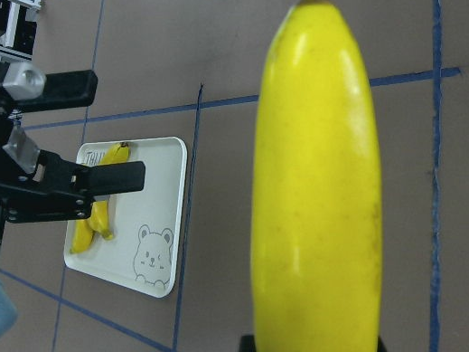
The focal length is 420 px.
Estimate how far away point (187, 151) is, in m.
0.717
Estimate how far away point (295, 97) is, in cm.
12.5
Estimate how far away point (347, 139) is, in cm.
12.1
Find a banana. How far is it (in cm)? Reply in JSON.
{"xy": [316, 221], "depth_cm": 11.5}
